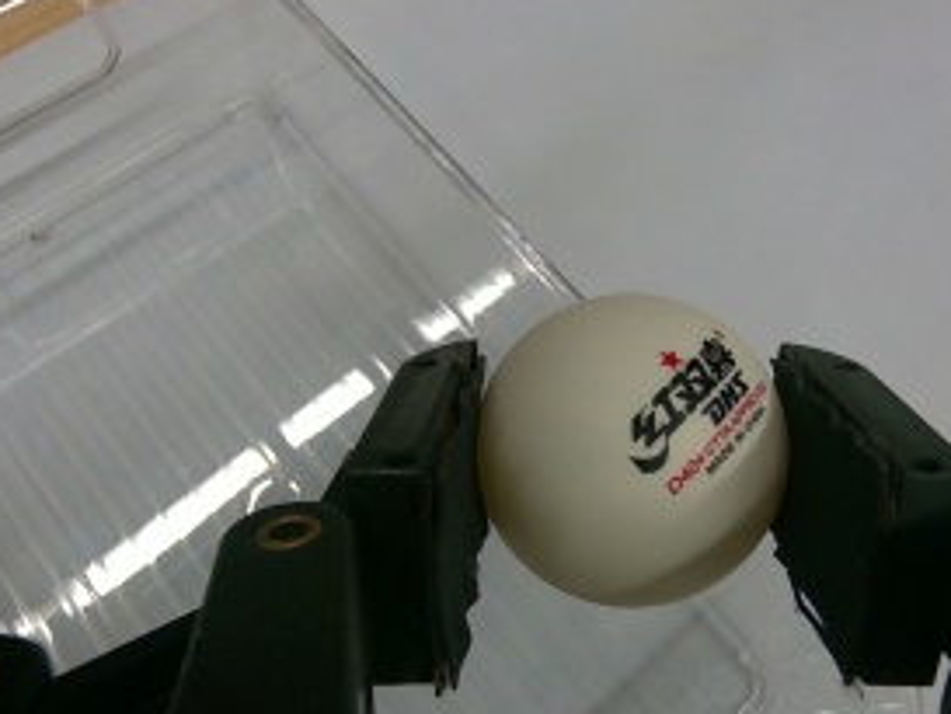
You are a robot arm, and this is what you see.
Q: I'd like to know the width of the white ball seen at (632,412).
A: 1.4 inches
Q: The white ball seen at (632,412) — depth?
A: 3.2 inches
